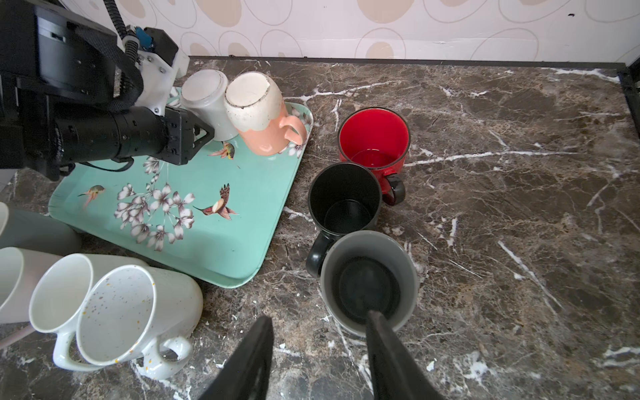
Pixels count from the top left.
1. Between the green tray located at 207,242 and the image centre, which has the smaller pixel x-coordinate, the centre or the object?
The object.
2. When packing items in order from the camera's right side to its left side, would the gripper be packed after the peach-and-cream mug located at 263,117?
No.
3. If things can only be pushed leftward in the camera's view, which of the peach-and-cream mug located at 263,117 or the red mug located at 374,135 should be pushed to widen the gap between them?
The peach-and-cream mug.
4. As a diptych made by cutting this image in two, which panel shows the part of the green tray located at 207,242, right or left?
Left.
